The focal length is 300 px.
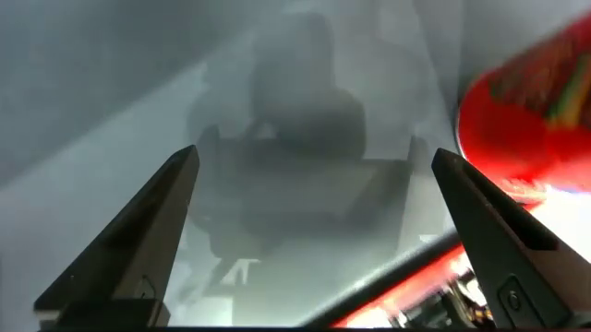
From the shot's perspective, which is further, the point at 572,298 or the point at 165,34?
the point at 165,34

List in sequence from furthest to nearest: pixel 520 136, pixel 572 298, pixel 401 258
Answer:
pixel 401 258, pixel 520 136, pixel 572 298

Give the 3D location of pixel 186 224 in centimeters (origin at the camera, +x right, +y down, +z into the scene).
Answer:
(-5.4, 2.6, 15.1)

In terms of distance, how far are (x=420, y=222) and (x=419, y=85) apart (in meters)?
0.07

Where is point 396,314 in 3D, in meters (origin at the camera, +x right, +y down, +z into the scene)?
(0.052, 0.073, 0.154)

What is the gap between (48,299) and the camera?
0.07 m

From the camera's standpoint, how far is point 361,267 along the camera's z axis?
5.66 inches

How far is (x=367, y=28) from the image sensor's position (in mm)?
151

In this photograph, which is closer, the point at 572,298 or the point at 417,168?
the point at 572,298

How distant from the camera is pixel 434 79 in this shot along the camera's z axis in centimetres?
14.7

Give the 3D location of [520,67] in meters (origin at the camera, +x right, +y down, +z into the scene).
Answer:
(0.079, -0.037, 0.105)

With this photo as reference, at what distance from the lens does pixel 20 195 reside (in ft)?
0.52

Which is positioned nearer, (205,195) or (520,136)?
(520,136)

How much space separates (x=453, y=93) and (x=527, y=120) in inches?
2.08

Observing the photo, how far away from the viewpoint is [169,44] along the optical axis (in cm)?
15.7

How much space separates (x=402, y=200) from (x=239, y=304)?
9.3 centimetres

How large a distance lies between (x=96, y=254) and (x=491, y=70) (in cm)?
16.8

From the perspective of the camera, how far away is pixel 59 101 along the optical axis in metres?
0.16

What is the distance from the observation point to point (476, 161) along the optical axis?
0.14m

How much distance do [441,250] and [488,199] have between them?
5.5 centimetres

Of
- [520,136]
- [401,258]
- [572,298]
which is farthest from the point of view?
[401,258]

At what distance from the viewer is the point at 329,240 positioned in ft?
0.48

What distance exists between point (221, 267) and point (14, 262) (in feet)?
0.36
